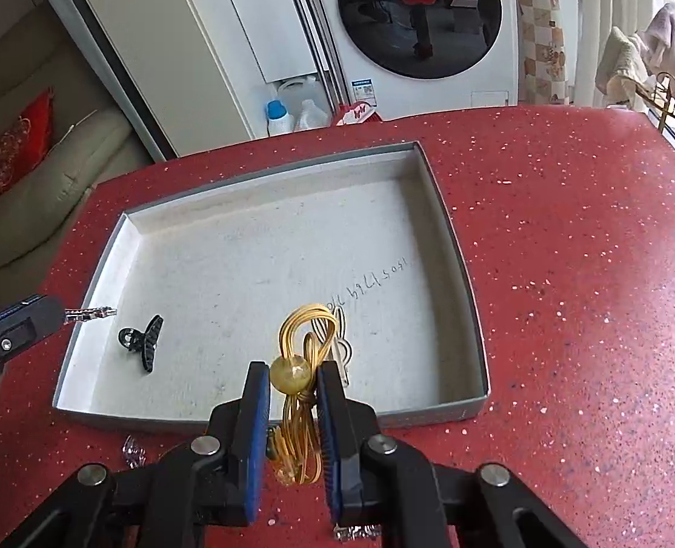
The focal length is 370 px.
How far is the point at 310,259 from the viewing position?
0.281 m

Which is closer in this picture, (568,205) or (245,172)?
(568,205)

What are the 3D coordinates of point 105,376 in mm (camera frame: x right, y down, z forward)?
(-189, 85, 256)

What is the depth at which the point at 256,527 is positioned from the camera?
6.88 inches

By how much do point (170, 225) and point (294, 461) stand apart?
30.6 centimetres

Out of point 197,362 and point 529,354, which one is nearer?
point 529,354

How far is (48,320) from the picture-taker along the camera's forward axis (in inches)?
5.54

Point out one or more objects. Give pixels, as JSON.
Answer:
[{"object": "amber coiled hair tie", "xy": [303, 352]}]

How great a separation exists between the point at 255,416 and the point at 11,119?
5.785 feet

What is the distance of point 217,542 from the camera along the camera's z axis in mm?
170

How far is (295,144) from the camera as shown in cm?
39.5

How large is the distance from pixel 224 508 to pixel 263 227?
0.896ft

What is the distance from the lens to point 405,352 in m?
0.221

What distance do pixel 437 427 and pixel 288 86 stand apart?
1250 mm

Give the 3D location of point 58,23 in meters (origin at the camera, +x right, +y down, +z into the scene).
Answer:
(-1.019, -0.988, 0.875)

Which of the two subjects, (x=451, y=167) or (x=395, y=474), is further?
(x=451, y=167)

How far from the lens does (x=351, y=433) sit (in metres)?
0.079

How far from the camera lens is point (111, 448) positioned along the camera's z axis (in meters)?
0.217
